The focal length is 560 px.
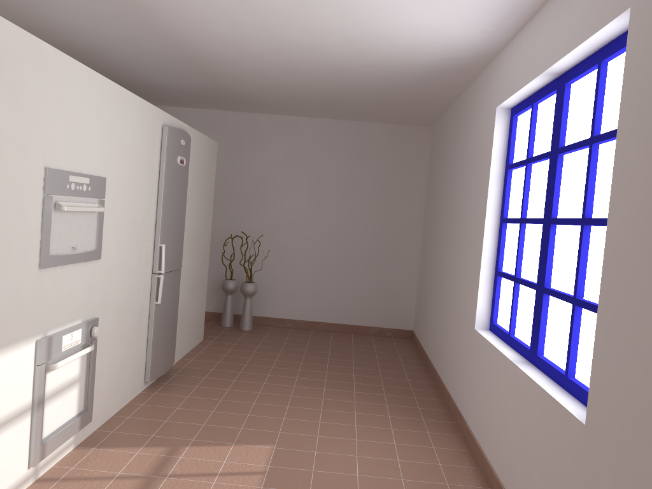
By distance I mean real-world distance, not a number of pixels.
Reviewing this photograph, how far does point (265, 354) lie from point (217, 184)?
91.7 inches

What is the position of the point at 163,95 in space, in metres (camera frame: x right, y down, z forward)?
(-1.74, -1.59, 6.06)

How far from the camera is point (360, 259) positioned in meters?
6.68

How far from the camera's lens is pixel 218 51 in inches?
163

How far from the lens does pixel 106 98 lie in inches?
120

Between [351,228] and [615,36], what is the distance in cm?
461

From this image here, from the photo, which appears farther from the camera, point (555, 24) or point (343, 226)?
point (343, 226)

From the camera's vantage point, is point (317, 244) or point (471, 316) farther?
point (317, 244)

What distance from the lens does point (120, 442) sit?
3.15 m

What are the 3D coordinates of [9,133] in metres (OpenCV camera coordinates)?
(-1.25, -0.44, 2.23)

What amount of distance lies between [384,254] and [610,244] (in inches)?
189

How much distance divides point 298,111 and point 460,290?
3.05 m

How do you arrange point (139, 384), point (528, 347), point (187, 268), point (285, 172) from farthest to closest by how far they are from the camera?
point (285, 172), point (187, 268), point (139, 384), point (528, 347)

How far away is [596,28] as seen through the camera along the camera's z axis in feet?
7.09

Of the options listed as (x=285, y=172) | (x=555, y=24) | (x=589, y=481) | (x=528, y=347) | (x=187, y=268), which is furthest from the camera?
(x=285, y=172)

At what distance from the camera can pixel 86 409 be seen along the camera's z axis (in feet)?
10.2

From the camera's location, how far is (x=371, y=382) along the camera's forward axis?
15.6 ft

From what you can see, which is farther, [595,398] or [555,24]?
[555,24]

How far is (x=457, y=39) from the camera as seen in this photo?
3437mm

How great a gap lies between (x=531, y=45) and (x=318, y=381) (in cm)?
298

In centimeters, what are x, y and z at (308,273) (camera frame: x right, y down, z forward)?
(-21, 34, 671)

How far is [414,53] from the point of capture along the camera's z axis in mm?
3791

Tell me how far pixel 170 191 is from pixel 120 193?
774 mm
